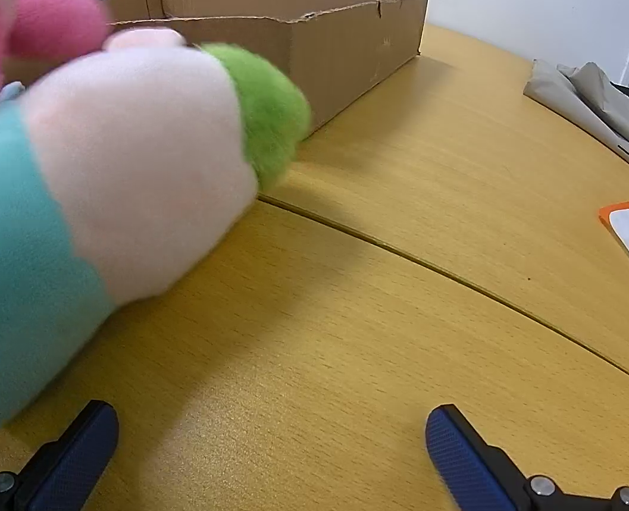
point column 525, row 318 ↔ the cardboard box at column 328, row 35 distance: 17.4cm
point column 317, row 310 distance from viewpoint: 14.4cm
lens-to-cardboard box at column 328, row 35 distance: 17.4cm
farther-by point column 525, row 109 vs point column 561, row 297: 19.3cm
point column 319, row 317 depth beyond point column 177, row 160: 4.7cm
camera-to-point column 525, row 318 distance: 15.2cm
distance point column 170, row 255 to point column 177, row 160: 2.9cm
